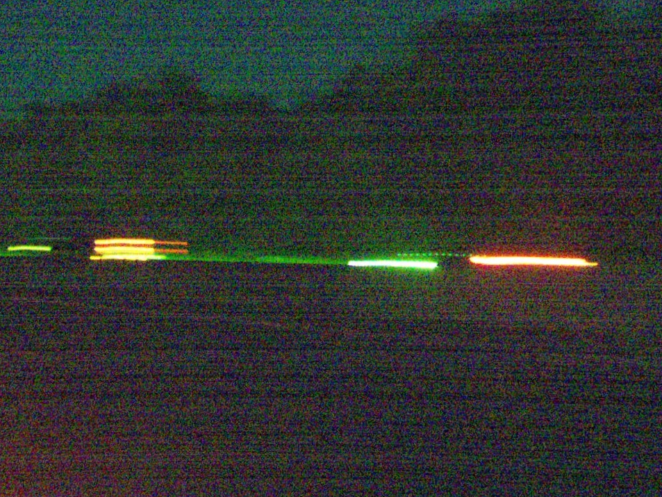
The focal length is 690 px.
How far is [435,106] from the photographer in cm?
3874

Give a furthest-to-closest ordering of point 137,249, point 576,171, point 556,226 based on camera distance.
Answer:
point 556,226 → point 576,171 → point 137,249

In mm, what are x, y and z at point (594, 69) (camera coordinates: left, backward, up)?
(-11079, -31295, 7456)

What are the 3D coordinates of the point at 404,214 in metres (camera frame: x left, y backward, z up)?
(-3.66, -36.65, 1.73)

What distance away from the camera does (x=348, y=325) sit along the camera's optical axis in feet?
36.4

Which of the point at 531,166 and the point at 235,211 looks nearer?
the point at 531,166

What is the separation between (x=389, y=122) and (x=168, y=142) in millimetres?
15413

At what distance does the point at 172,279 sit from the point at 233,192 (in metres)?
26.4

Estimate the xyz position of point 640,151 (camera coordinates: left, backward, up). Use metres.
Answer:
(-12.37, -30.20, 3.88)

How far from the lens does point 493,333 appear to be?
1014cm

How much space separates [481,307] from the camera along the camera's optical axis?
11.1m

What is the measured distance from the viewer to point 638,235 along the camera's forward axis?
1180 inches

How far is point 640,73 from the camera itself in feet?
101

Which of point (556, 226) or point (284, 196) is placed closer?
point (556, 226)

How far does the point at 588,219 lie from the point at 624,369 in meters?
26.2

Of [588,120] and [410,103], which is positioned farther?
[410,103]

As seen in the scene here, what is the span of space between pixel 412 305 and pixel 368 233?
82.8 ft

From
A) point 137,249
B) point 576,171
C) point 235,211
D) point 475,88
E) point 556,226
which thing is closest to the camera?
point 137,249

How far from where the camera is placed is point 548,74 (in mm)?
34091

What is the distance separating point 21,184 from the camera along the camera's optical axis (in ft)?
184

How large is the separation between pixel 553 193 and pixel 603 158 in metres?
2.53

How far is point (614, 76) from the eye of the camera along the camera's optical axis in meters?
33.7

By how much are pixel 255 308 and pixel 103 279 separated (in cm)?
483
